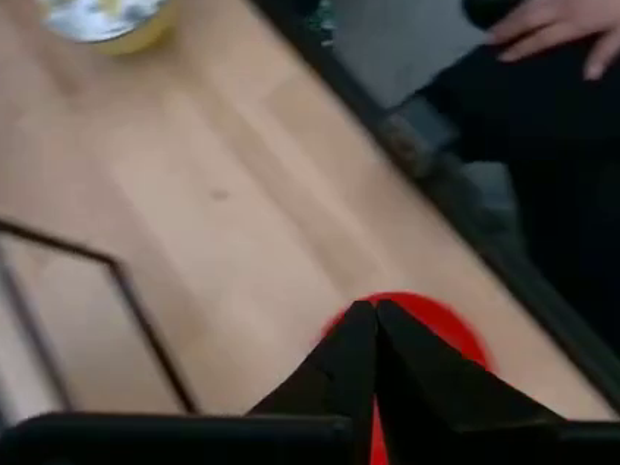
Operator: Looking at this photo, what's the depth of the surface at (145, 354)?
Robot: The surface at (145, 354) lies at roughly 36.7 cm from the camera.
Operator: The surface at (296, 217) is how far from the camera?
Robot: The camera is separated from the surface at (296, 217) by 38.0 cm.
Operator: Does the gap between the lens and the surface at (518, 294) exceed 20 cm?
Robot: Yes
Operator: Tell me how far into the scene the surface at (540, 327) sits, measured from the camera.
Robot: The range from the camera to the surface at (540, 327) is 33.2 cm.
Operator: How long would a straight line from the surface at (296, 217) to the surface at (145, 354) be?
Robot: The distance of the surface at (296, 217) from the surface at (145, 354) is about 15.7 cm.
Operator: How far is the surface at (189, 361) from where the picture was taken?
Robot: The surface at (189, 361) sits 36.2 cm from the camera.
